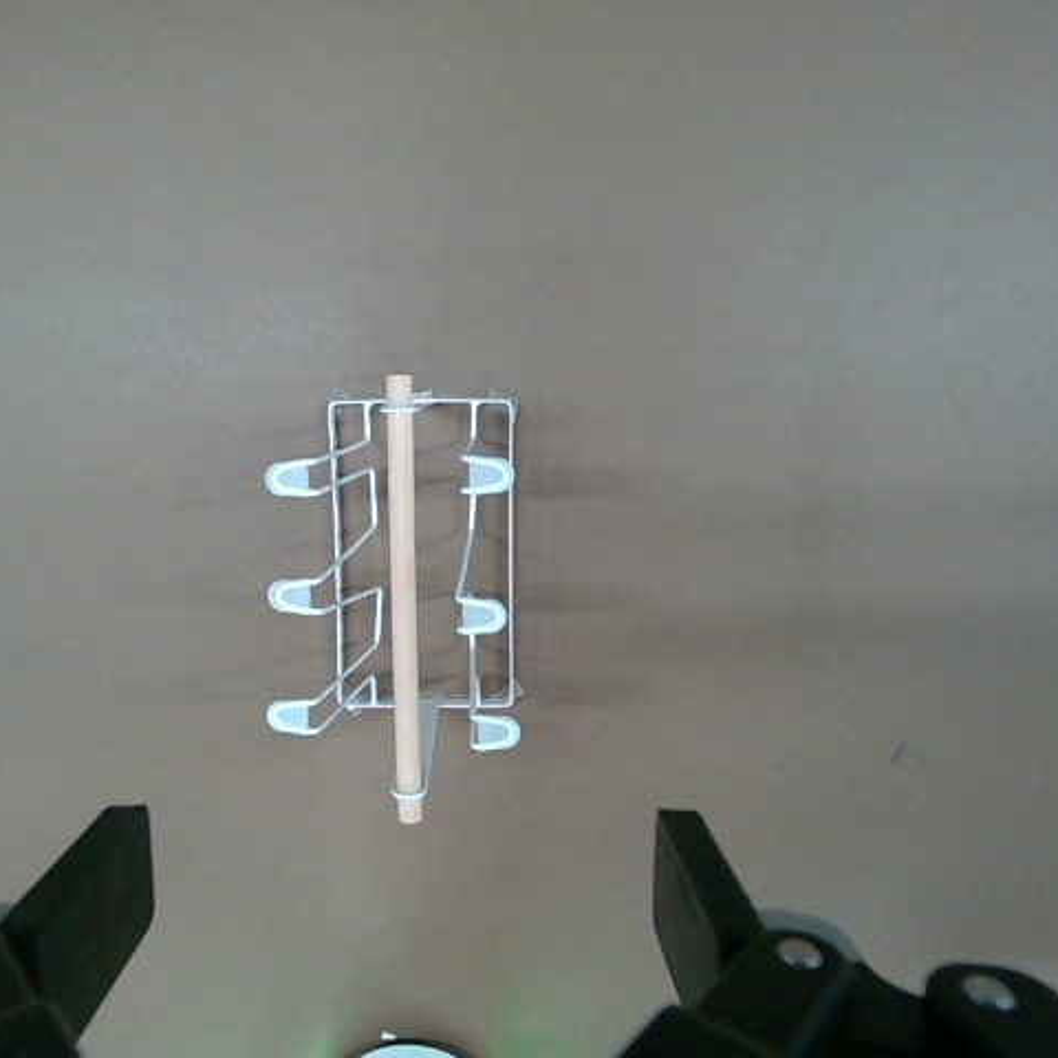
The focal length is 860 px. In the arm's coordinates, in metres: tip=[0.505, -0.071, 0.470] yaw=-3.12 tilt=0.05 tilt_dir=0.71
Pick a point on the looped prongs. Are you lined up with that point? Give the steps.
Looped prongs: pixel (292, 598)
Going straight down, the gripper lands at: (467, 547)
Error right in the image: about -0.096 m
Error up in the image: about -0.008 m
Image right, in the arm's axes = (cos(yaw), sin(yaw)) = (cos(-3.12), sin(-3.12)) = (-1.000, -0.022)
Image up, in the arm's axes = (-sin(yaw), cos(yaw)) = (0.022, -1.000)
Move = error right * image right + error up * image up = -0.096 * (-1.000, -0.022) + (-0.008) * (0.022, -1.000) = (0.096, 0.010) m
Goal = tip + move = (0.505, -0.071) + (0.096, 0.010) = (0.601, -0.061) m
Length of the move = sqrt(0.096^2 + 0.010^2) = 0.097 m
Lined up (within 0.02 m)? 0.097 >= 0.02, so no
